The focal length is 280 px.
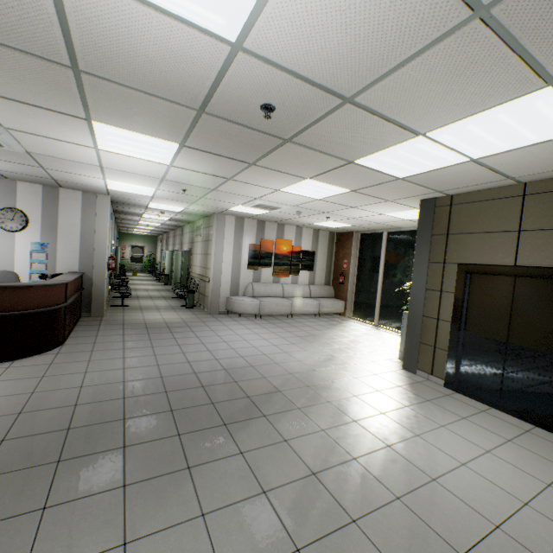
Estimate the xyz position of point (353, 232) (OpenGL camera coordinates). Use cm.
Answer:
(293, 169, -1048)

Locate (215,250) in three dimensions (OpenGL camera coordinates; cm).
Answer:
(-198, 85, -897)

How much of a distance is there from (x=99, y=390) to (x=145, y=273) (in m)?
22.1

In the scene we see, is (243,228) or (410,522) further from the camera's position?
(243,228)

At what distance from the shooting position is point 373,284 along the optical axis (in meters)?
9.78

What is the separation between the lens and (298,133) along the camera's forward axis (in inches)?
119

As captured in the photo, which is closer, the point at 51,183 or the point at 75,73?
the point at 75,73

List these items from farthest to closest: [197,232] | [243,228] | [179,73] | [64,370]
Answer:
[197,232], [243,228], [64,370], [179,73]

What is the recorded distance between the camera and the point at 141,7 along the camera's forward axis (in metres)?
1.61

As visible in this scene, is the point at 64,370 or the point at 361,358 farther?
the point at 361,358

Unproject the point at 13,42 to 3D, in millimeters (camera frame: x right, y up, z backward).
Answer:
(-1889, 1678, -1985)

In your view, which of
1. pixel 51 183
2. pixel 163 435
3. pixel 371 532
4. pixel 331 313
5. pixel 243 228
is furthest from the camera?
pixel 331 313

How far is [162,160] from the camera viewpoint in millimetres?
4242

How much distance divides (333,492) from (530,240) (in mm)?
4100

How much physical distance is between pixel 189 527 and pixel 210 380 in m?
2.34

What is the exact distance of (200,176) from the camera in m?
4.95

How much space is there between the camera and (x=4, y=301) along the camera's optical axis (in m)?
4.17

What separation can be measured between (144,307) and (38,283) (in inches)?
194

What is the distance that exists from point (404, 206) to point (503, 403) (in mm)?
3860

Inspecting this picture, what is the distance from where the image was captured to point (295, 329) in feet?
26.0

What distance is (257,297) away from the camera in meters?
9.41

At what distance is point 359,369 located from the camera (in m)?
5.21

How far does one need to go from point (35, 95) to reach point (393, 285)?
912 cm
